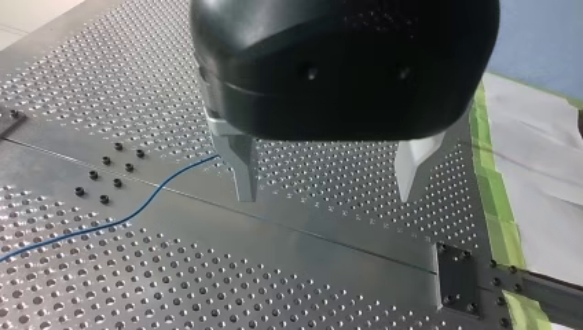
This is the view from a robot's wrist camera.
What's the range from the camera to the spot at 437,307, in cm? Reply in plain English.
In camera coordinates, the spot at 437,307 has a depth of 49.8 centimeters.
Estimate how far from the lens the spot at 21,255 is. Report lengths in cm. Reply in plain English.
Relative to the camera, the spot at 21,255 sits at a depth of 42.0 centimeters.
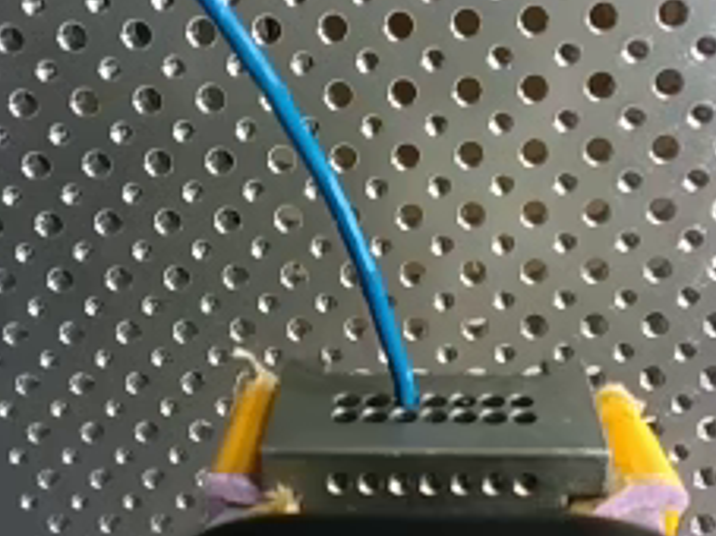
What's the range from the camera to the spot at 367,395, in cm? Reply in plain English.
In camera coordinates, the spot at 367,395 has a depth of 12.1 centimeters.
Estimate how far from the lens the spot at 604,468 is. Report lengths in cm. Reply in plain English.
Relative to the camera, the spot at 604,468 sits at a depth of 10.9 centimeters.
